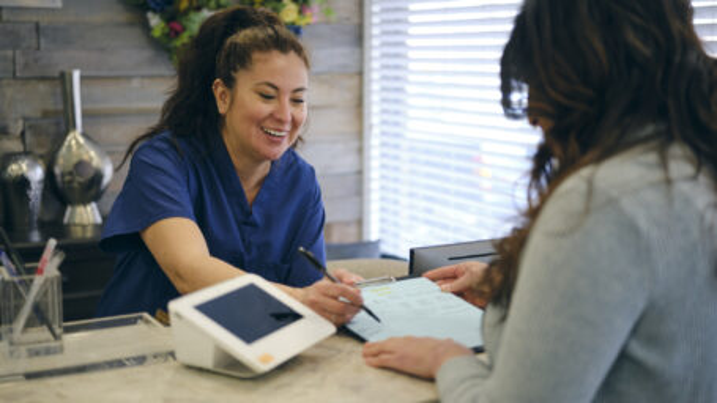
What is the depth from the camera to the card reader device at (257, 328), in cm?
121.9
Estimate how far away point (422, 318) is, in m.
1.48
